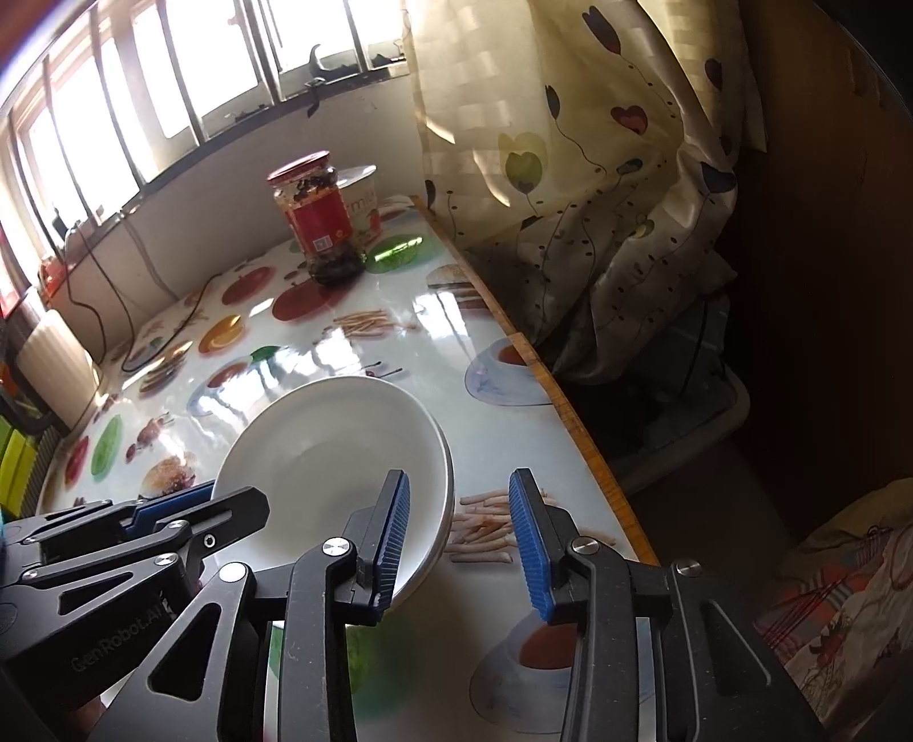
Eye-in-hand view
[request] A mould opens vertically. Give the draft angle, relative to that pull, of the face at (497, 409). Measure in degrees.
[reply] 90
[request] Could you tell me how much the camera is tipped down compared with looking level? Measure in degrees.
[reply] 46
